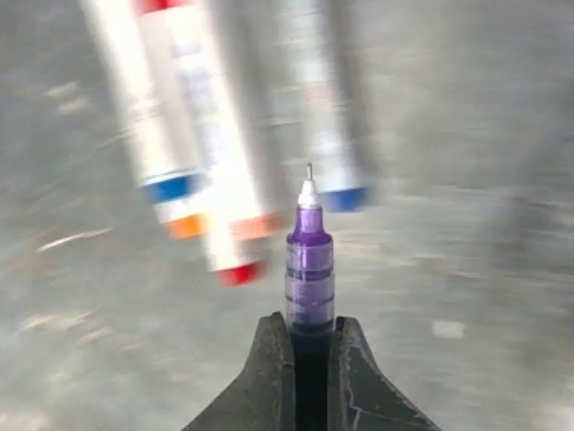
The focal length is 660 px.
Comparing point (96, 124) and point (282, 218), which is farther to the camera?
point (96, 124)

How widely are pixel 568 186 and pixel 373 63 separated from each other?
65 mm

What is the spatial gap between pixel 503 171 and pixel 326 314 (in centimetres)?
8.7

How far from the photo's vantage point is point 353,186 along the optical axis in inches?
7.71

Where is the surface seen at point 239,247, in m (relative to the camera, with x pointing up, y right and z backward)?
(-0.011, -0.015, -0.220)

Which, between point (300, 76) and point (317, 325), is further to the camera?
point (300, 76)

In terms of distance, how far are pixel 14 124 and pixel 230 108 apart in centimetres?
11.1

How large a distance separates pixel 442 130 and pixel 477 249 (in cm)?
3.6

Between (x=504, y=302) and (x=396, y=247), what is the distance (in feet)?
0.118

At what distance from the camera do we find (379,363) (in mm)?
210

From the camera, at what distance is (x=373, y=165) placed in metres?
0.199

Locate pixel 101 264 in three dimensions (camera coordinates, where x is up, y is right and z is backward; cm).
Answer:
(-2.0, -7.3, -26.4)

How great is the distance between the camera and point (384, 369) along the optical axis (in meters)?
0.210

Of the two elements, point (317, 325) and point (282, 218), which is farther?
point (282, 218)

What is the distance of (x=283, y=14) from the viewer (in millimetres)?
206

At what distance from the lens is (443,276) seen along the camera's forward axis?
19.4cm

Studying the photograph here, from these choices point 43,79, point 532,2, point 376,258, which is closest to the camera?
point 532,2

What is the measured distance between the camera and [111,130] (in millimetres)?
248

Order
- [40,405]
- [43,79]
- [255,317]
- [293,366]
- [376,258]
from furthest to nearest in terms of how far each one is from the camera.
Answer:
1. [40,405]
2. [43,79]
3. [255,317]
4. [376,258]
5. [293,366]

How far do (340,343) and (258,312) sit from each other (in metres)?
0.112

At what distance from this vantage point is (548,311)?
181 mm

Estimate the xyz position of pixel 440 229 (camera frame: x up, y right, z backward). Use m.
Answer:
(-0.004, 0.046, -0.192)

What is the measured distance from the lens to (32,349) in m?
0.294
